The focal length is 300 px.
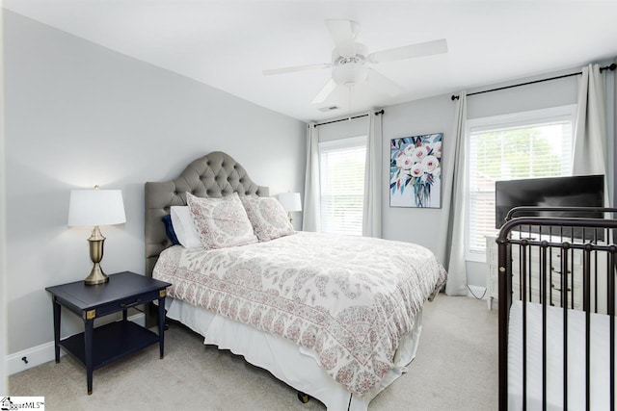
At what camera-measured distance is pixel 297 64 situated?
3010 millimetres

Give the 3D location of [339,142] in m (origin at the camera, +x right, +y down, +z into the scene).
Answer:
(0.51, -1.02, 4.90)

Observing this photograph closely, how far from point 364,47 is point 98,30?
2.13 meters

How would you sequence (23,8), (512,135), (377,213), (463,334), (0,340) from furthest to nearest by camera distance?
1. (377,213)
2. (512,135)
3. (463,334)
4. (23,8)
5. (0,340)

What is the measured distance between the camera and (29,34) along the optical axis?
2.25 meters

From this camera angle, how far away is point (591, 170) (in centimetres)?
295

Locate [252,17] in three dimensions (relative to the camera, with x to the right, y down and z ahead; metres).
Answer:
(-0.43, -1.42, 2.27)

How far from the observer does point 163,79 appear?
308 centimetres

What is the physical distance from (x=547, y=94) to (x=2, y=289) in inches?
171

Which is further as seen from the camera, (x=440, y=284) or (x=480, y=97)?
(x=480, y=97)

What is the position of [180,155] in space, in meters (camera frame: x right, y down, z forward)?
(-1.39, -0.54, 3.26)

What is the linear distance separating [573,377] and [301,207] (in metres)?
3.87

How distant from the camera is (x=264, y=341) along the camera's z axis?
6.57 ft

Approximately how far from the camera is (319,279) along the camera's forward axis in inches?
73.2

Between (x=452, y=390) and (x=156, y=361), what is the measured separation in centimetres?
213

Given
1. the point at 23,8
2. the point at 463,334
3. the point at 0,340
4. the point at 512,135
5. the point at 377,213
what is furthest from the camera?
the point at 377,213

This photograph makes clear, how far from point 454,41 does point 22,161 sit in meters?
3.57

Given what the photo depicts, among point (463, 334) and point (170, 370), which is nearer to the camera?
point (170, 370)

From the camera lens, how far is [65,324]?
2.42 m

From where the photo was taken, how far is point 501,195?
3.25 meters

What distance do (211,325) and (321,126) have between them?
3709 millimetres

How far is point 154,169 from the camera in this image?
3029mm

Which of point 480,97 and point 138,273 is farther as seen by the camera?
point 480,97
